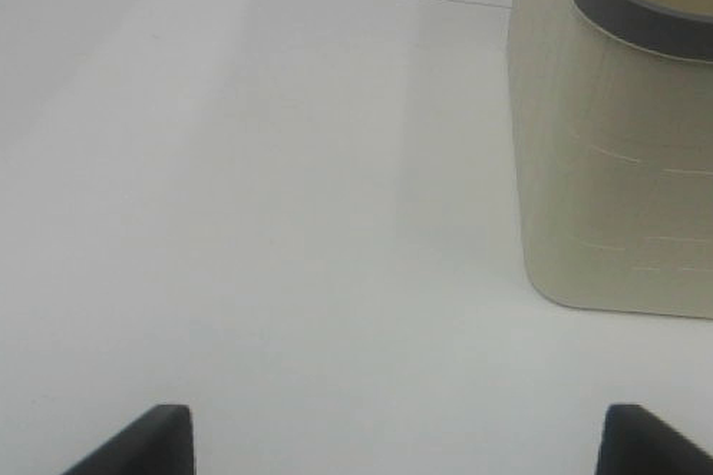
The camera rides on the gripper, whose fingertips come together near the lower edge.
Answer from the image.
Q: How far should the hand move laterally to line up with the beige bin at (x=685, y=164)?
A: Relative to the jaws, the side-to-side position of the beige bin at (x=685, y=164) is 14.4 cm right.
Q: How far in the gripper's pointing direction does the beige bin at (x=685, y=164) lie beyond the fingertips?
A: Along the tool axis, the beige bin at (x=685, y=164) sits beyond the tool tip by 24.0 cm.
